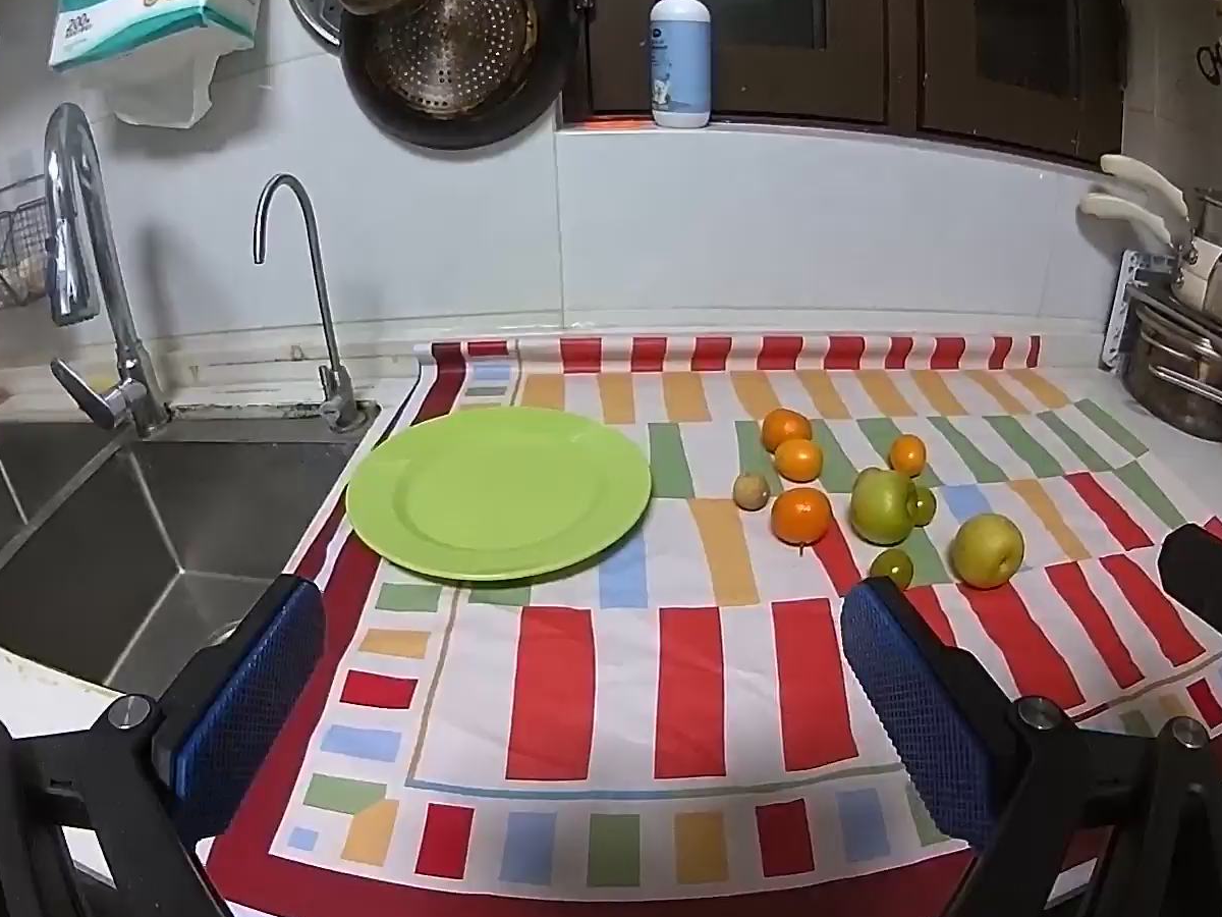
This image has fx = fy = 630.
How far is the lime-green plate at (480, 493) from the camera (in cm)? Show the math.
Actual size ~ 21.7 cm
Opposite edges: (347, 504), (650, 482)
Size in pixels = sqrt((650 - 347)**2 + (504 - 482)**2) = 304 px
Distance = focal length * actual size / size in pixels = 630 * 21.7 / 304 = 45.0 cm
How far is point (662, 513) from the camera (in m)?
0.438
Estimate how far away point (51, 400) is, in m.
0.682
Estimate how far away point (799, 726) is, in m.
0.270
